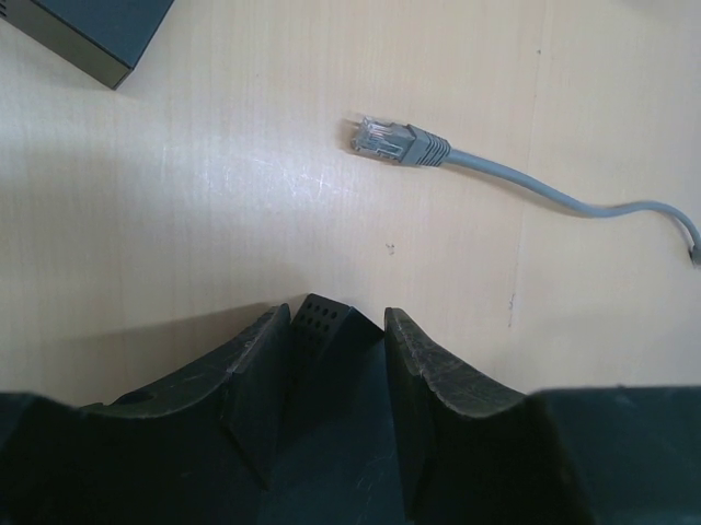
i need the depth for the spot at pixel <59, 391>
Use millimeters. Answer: About 113 millimeters.
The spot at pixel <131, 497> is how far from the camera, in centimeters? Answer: About 5.1 centimeters.
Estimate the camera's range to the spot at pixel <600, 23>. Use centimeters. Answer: About 26.5 centimeters.
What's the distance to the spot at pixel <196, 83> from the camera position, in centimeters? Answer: About 12.4 centimeters.
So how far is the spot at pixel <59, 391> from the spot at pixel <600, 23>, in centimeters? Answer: About 33.4 centimeters.
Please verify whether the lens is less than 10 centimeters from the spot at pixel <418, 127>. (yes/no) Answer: No.
